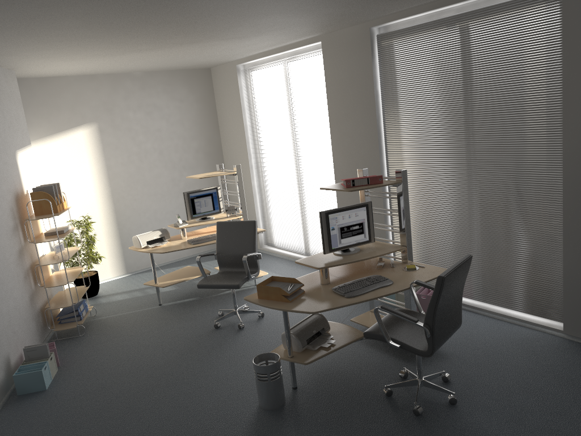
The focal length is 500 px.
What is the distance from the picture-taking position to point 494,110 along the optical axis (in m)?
4.49

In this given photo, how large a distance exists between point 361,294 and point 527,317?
188cm

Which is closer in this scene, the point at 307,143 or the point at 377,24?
the point at 377,24

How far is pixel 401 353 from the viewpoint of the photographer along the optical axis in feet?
14.4

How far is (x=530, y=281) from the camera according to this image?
4.57m

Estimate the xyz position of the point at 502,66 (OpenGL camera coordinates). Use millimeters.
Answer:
(1832, 1308, -4338)

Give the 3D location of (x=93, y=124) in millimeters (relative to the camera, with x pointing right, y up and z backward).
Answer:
(-2822, 1348, -7223)

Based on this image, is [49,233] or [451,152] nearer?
[451,152]

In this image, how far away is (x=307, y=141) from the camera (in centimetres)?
670

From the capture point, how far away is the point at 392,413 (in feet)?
11.7

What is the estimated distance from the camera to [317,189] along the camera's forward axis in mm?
6785

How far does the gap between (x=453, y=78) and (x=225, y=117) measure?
14.1 feet

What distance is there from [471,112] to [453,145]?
374mm

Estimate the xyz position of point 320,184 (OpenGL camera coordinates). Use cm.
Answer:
(40, 44, -669)

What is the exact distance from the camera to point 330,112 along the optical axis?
613cm

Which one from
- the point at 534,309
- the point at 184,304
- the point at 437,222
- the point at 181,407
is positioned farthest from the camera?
the point at 184,304

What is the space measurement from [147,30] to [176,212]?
406 cm

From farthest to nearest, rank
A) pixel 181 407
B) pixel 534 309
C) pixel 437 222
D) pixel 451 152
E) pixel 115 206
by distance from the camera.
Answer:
pixel 115 206, pixel 437 222, pixel 451 152, pixel 534 309, pixel 181 407

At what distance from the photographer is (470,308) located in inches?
200

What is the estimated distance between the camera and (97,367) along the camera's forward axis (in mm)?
4807

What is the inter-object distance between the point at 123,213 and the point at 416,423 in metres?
5.57

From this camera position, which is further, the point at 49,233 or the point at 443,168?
the point at 49,233

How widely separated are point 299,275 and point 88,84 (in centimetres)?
401
